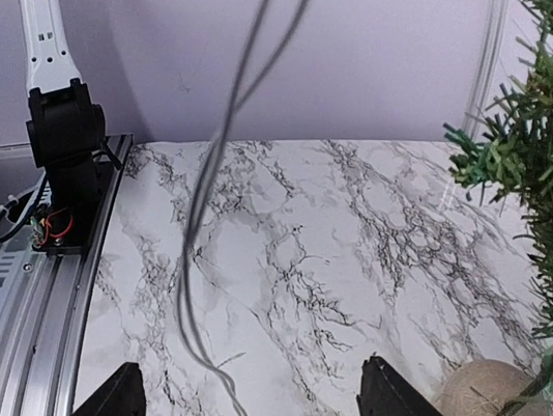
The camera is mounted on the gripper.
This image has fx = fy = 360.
Relative to the camera, pixel (45, 324) sits at a depth of 25.9 centimetres.
Along the camera's viewing axis, pixel (223, 286) is 32.7 centimetres out.
Pixel (389, 288) appears at a camera distance of 34.2 centimetres.
The vector from pixel (389, 288) to pixel (387, 240) has a length of 8.1 centimetres.
In the depth comparison of pixel (92, 24) and pixel (163, 375), the closer one is pixel (163, 375).
Comparing pixel (341, 397) and pixel (387, 240), the more distant object is pixel (387, 240).
Straight-line distance, pixel (341, 397) to pixel (92, 24): 60.3 centimetres.
Measured point to point, pixel (223, 286) and pixel (45, 324) are 17.1 centimetres apart.
